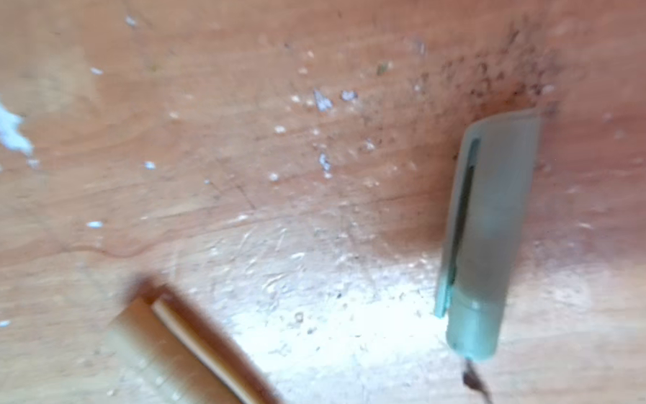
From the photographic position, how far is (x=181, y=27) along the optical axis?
0.124 m

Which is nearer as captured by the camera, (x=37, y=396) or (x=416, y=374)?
(x=416, y=374)

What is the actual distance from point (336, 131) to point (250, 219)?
3.4 centimetres

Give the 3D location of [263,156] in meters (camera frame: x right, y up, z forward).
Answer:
(-0.015, 0.012, 0.129)

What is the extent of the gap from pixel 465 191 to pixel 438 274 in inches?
0.91

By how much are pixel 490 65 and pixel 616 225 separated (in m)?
0.048

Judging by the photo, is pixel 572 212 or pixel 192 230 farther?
pixel 192 230

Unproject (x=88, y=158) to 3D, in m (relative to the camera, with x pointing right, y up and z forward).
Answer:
(-0.062, 0.012, 0.142)

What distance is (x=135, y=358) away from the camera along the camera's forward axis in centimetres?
14.4

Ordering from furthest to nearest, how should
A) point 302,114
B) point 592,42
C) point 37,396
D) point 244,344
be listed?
point 37,396 → point 244,344 → point 302,114 → point 592,42

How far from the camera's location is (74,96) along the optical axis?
0.137 metres

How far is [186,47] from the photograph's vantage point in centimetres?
12.5

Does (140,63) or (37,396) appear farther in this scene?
(37,396)

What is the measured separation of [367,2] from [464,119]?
1.36 inches

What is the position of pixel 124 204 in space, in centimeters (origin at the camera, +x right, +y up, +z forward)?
(-5.3, 0.0, 14.4)

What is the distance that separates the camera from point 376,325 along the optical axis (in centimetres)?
13.5

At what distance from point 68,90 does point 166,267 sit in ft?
0.168

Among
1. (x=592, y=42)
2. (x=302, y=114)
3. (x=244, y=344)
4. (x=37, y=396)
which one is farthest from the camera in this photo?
(x=37, y=396)

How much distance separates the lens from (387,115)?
0.117 metres

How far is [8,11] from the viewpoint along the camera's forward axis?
135 millimetres

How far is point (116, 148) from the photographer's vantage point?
5.47 inches

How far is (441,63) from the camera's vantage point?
110mm

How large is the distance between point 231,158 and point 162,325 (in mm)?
49
